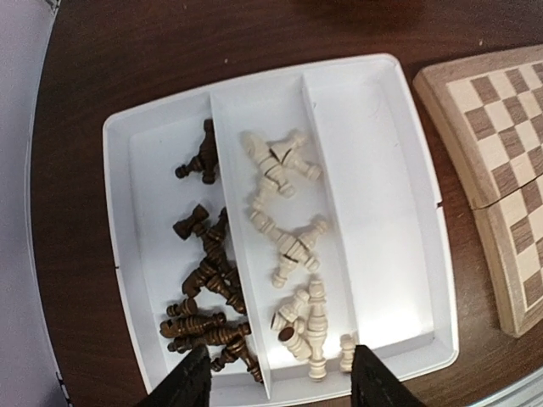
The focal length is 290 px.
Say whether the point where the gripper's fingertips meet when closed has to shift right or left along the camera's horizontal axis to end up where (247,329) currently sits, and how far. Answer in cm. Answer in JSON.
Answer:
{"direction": "left", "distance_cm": 2.7}

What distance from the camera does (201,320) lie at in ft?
0.740

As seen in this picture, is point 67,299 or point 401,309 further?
point 67,299

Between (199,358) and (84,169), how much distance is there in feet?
0.900

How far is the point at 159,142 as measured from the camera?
0.833 feet

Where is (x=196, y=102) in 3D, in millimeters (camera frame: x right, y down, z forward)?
(-72, -96, 231)

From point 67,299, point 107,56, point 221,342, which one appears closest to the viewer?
point 221,342

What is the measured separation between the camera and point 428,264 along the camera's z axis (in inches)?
8.87

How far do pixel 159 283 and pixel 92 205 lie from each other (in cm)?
11.4

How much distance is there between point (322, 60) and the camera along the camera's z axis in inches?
10.09

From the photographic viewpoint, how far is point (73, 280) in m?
0.251

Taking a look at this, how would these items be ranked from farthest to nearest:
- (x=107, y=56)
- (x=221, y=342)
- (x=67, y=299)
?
1. (x=107, y=56)
2. (x=67, y=299)
3. (x=221, y=342)

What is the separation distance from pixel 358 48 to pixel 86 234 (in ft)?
1.126

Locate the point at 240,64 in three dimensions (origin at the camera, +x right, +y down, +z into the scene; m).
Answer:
(-0.039, -0.147, 0.260)

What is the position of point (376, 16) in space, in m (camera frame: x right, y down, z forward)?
(0.110, -0.220, 0.259)

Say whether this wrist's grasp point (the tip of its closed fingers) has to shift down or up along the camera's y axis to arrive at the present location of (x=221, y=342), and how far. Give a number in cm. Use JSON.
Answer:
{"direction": "down", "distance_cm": 5.7}

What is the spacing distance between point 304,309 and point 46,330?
31.3cm

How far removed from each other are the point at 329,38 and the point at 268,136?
13.0cm

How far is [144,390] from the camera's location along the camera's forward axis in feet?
0.780

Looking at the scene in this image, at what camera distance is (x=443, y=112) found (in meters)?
0.224

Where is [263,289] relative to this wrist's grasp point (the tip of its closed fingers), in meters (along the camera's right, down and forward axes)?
(-0.014, 0.013, 0.144)

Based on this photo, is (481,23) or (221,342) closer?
(221,342)

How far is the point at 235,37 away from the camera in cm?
26.3

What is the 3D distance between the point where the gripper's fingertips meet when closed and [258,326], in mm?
142

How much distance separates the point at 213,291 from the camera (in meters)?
0.227

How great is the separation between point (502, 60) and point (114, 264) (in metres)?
0.473
